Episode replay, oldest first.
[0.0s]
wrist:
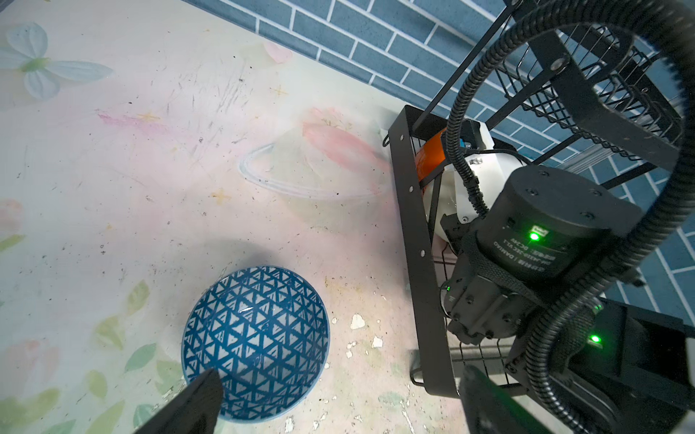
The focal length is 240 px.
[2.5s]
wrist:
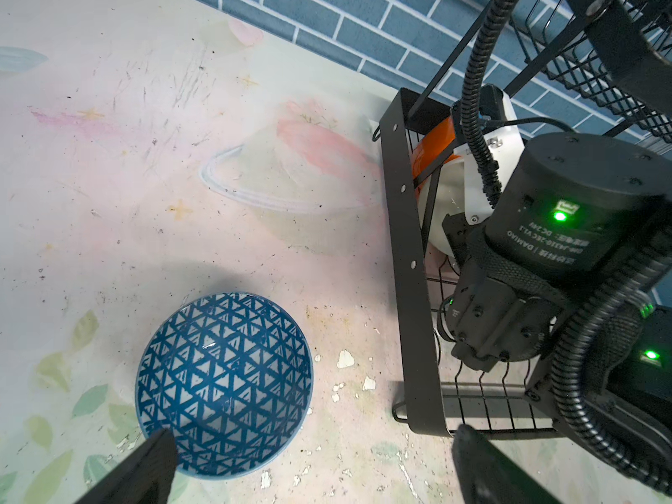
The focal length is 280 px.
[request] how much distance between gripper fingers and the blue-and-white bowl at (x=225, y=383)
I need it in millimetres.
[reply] Roughly 165 millimetres.
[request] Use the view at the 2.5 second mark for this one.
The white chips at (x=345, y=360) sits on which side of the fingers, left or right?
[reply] Right.
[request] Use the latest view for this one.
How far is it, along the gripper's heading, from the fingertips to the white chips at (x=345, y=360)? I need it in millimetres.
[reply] Roughly 168 millimetres.
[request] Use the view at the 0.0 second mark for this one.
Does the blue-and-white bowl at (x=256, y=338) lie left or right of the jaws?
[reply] Left.
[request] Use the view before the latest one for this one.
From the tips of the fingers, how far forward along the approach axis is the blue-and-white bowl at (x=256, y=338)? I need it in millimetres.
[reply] Roughly 112 millimetres.
